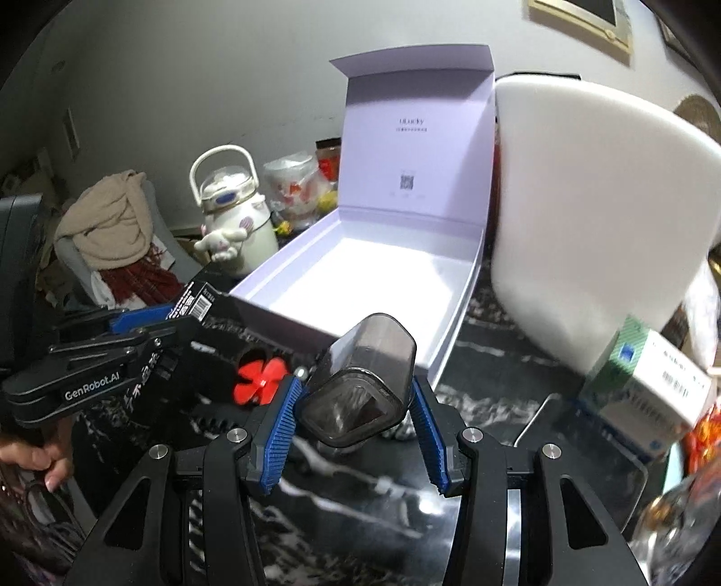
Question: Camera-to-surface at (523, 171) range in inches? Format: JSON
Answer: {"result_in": 7.4}

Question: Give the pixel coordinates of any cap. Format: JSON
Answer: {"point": [365, 388]}

